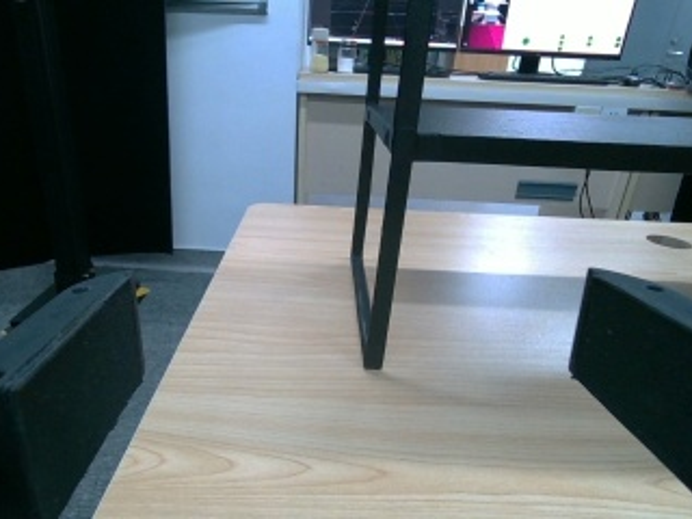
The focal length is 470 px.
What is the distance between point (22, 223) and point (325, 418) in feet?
5.283

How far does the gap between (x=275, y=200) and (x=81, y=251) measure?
0.683 meters

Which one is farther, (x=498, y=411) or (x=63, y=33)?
(x=63, y=33)

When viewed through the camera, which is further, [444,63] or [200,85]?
[444,63]

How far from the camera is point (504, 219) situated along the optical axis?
0.724 m

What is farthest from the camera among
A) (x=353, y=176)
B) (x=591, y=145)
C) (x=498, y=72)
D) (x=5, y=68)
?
(x=498, y=72)

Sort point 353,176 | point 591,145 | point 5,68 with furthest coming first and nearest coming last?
point 353,176 > point 5,68 > point 591,145

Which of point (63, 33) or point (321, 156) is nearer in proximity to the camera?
point (63, 33)

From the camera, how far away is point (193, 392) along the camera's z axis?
30.0 centimetres

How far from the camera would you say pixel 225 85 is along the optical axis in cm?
156.1

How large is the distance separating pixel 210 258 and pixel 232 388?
5.404 feet

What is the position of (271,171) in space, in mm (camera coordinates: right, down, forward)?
(-272, -317, 1684)

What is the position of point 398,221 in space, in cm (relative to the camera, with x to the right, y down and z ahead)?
(3.2, -2.3, 29.1)

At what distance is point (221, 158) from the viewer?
165.5 centimetres

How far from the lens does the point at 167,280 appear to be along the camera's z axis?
1.696 metres

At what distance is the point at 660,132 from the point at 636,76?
178.5 cm

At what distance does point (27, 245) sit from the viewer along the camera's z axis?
1513mm

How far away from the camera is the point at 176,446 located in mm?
256

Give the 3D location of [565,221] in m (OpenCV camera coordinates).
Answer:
(0.328, -0.057, 0.735)

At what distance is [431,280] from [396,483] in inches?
10.76

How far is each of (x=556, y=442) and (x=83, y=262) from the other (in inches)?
58.81

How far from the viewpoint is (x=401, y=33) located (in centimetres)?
185.0

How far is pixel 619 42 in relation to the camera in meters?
1.888
